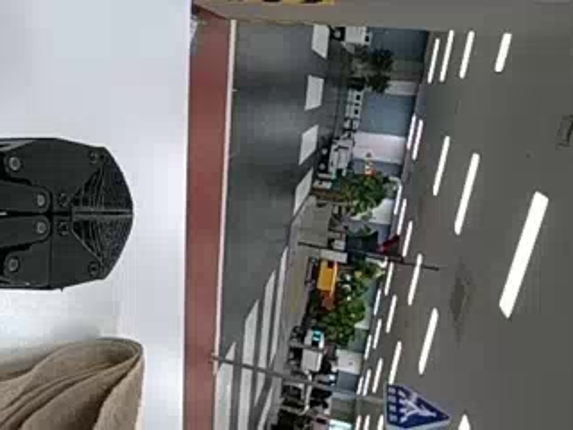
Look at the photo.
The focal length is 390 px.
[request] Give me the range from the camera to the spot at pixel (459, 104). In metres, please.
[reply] 7.75 meters
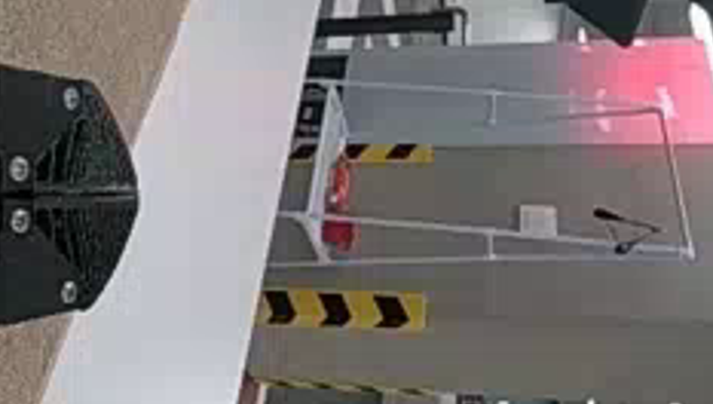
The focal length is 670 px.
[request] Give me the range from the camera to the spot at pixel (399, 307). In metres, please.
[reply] 2.19 meters
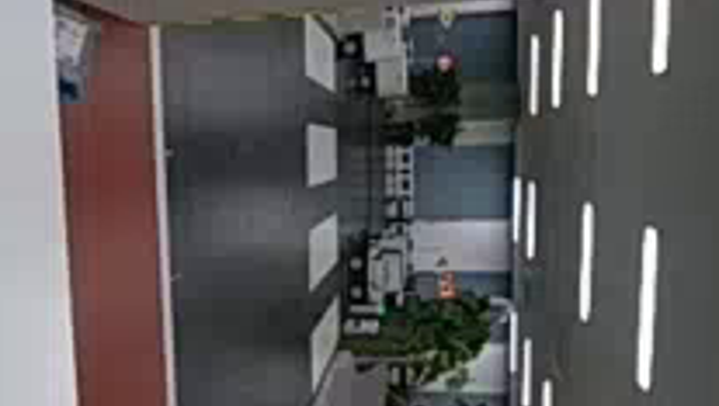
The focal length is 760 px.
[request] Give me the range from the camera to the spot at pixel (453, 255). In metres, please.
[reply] 11.03 meters
